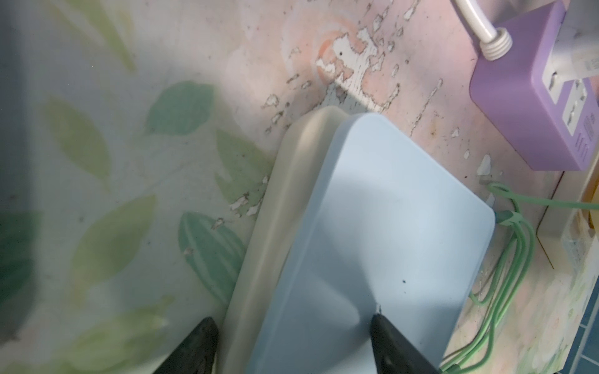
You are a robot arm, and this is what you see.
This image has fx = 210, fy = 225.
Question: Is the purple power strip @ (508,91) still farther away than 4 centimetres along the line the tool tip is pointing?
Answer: Yes.

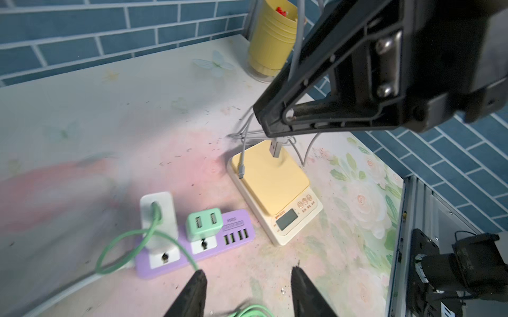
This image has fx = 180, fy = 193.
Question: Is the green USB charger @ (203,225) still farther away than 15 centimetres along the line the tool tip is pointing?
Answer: No.

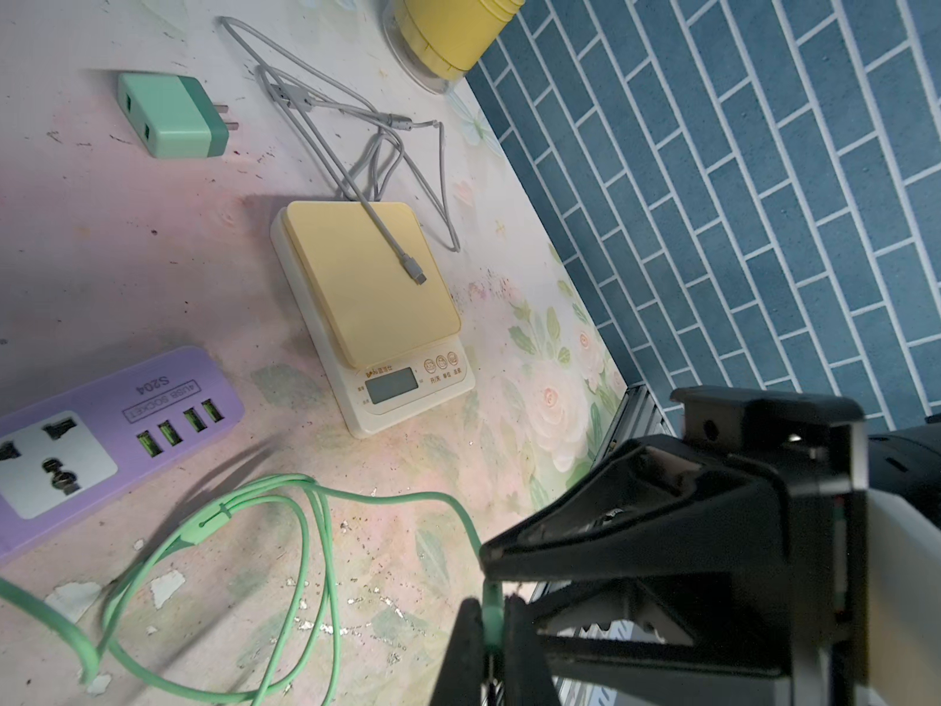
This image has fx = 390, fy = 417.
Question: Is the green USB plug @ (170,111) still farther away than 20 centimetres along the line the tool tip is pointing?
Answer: Yes.

